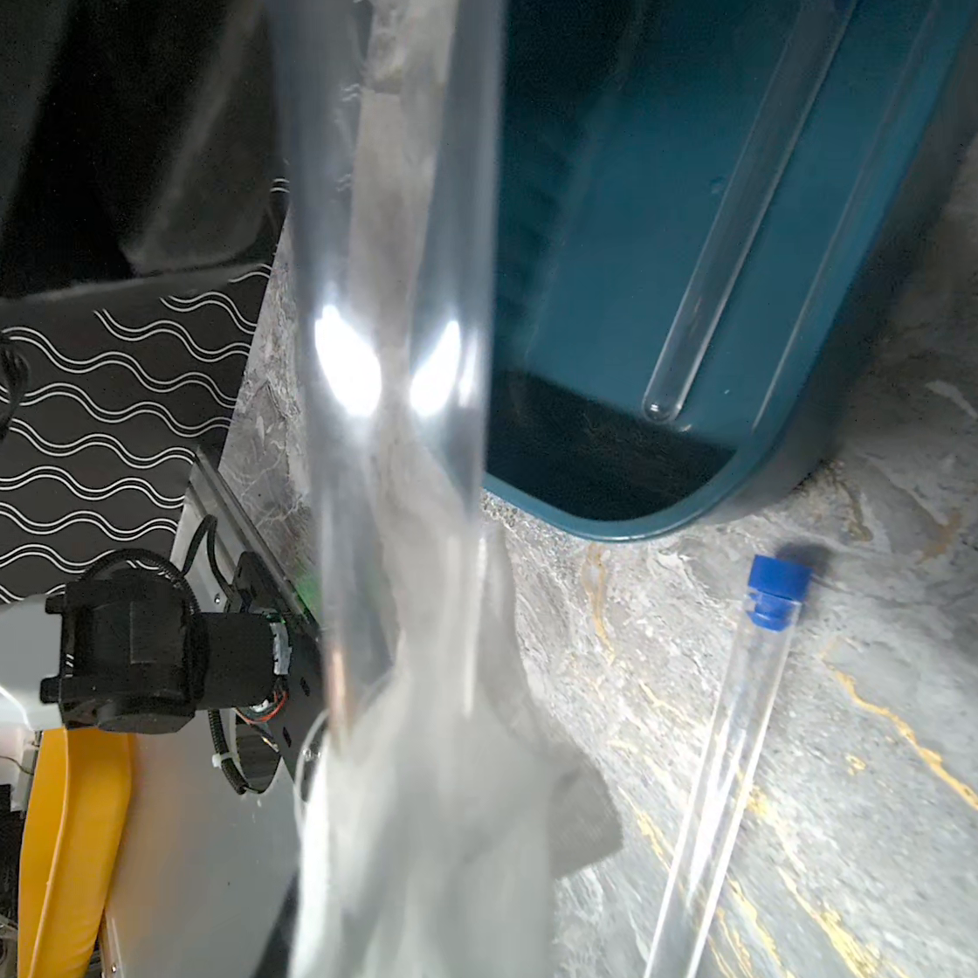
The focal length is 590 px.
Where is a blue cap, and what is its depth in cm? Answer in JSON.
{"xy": [777, 581], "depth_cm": 17.8}
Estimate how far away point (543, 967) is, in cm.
6.2
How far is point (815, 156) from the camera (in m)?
0.19
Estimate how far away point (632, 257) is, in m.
0.24
